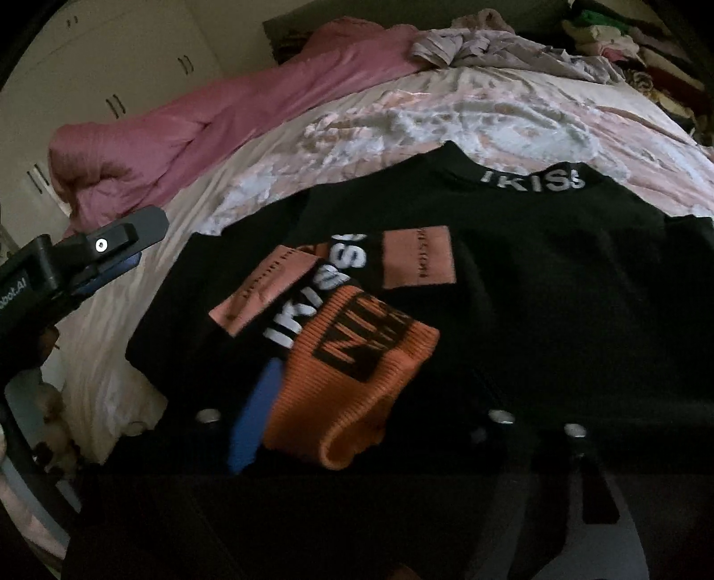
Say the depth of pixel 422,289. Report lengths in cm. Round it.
Pixel 422,289 has a depth from the camera of 14 centimetres.
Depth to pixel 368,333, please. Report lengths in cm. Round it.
The z-distance from the camera to pixel 368,333 is 12 centimetres.
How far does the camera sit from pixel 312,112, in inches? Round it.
From the lens, pixel 312,112 is about 22 inches away.
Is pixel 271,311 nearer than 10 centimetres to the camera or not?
No.
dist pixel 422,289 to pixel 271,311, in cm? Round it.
The segment joining pixel 422,289 and pixel 271,311 has a length of 8 centimetres.
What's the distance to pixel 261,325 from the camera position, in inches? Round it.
Seen from the camera, pixel 261,325 lies at a depth of 5 inches.
